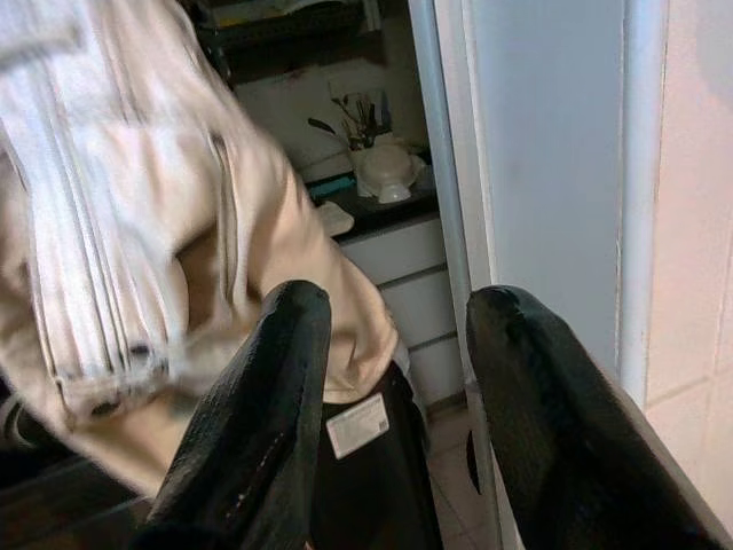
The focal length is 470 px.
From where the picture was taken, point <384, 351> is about 17.9 inches away.
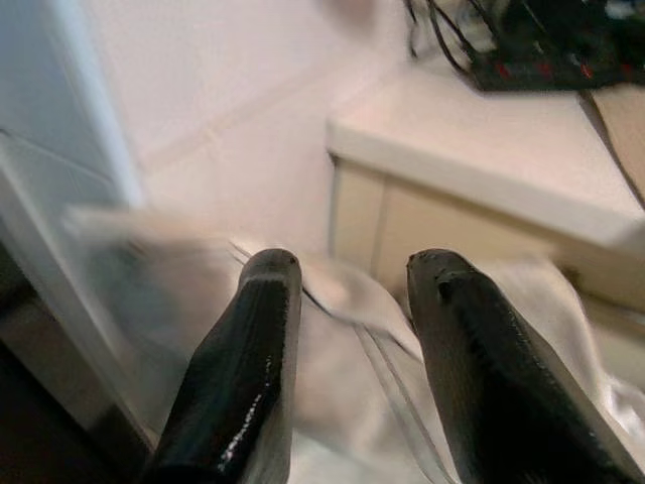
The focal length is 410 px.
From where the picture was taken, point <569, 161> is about 13.7 inches away.
